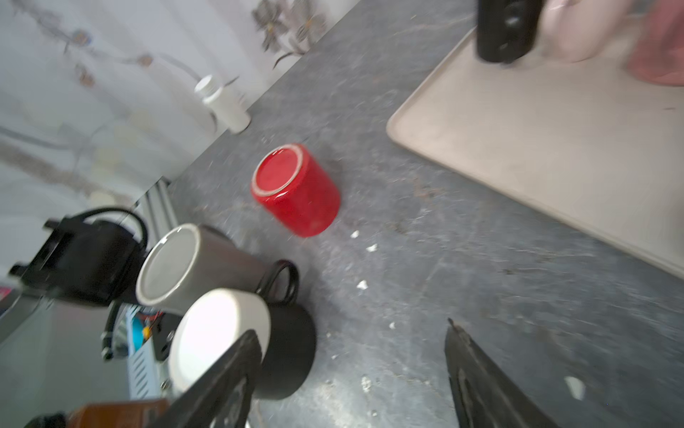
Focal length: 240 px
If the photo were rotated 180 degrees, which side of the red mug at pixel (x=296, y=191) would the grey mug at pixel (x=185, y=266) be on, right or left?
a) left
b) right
b) right
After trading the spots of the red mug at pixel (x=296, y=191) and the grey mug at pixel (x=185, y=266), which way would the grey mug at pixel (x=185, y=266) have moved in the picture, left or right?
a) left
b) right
b) right
